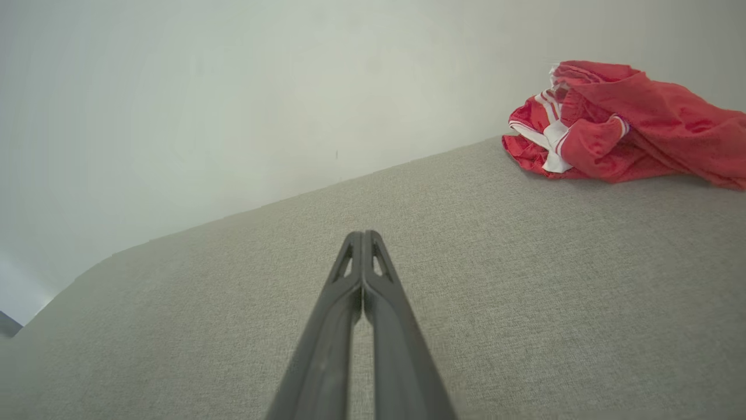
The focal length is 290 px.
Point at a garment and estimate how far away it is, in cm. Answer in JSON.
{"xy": [615, 127], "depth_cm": 22.9}
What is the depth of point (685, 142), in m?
0.216
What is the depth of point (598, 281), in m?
0.199
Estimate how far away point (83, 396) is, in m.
0.263
